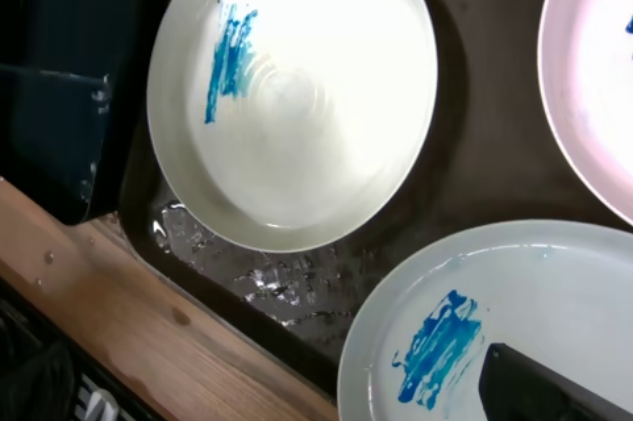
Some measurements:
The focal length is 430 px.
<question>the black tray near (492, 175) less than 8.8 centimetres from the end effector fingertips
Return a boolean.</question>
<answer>False</answer>
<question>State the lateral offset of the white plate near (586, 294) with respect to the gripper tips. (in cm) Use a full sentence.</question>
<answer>Lining my fingers up with the white plate near (586, 294) takes a sideways move of 14.1 centimetres to the right.</answer>
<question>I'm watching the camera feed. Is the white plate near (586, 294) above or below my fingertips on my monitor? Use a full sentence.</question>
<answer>The white plate near (586, 294) appears above the fingertips in the picture.</answer>
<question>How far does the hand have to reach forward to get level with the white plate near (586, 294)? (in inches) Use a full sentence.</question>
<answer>For the fingertips to be even with the white plate near (586, 294), the arm must advance 3.5 inches.</answer>
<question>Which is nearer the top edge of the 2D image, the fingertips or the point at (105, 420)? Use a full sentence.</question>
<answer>The fingertips are nearer the top of the 2D image than the point at (105, 420).</answer>
